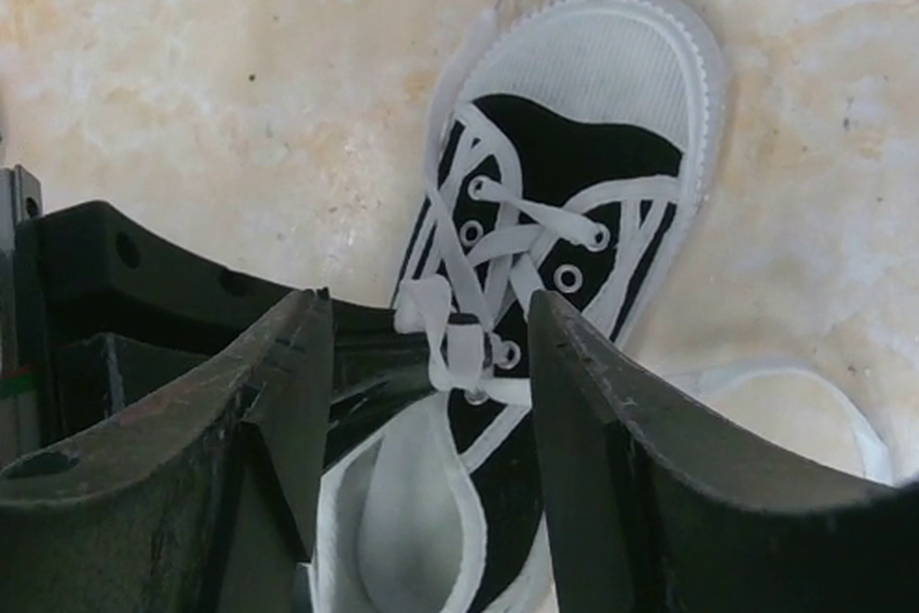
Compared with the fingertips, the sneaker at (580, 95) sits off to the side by 4.7 centimetres right.
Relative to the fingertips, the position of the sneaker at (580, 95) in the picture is higher.
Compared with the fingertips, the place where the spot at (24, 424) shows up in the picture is lower.
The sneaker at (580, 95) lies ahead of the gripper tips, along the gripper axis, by 11.1 centimetres.
